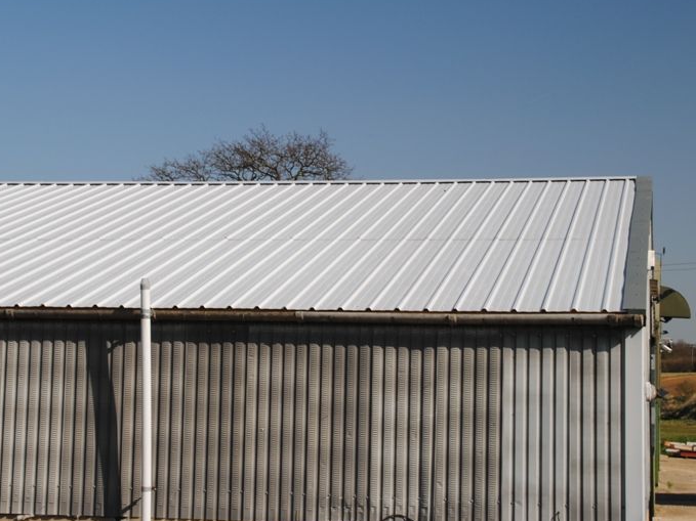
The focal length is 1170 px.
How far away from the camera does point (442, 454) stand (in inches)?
544

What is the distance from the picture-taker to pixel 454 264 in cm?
1587

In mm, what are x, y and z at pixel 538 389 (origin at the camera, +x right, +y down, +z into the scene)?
(2197, 1488, 13633)

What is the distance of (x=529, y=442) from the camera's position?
1361cm

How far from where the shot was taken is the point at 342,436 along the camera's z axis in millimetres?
14030

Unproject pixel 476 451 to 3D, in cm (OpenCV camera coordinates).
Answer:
(149, 222, 1373)

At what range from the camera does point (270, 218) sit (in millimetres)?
18980

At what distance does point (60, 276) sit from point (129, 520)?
3743 millimetres

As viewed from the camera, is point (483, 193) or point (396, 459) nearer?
point (396, 459)

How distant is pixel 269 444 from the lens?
1417cm

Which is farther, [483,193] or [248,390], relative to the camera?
[483,193]

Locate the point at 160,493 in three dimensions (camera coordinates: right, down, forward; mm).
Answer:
(-2269, 2825, 14213)

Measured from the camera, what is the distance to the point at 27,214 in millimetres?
20079

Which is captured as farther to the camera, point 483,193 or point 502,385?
point 483,193

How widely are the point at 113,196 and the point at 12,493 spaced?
790 cm

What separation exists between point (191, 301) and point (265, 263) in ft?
6.20

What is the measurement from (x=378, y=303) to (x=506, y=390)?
188 centimetres

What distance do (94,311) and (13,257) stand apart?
3.49 metres

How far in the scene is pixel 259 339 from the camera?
14.3 metres

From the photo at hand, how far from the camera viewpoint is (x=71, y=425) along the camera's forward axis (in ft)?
47.6

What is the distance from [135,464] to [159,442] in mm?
382
